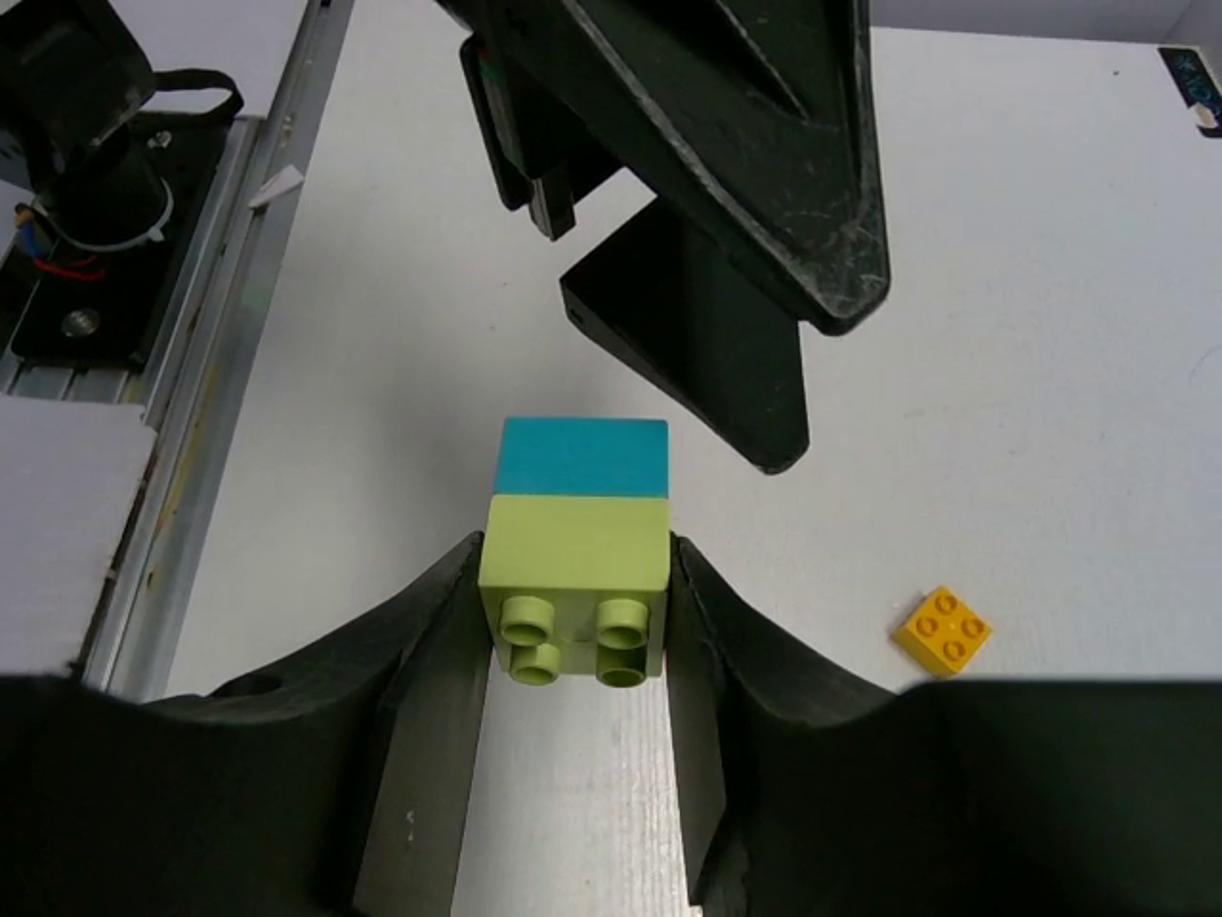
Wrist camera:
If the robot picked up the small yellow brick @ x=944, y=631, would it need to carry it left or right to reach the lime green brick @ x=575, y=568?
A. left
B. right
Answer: A. left
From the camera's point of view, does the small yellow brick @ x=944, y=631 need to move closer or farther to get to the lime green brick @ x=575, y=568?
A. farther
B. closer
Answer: B. closer
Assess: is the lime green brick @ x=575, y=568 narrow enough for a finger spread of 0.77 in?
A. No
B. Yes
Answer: A. No
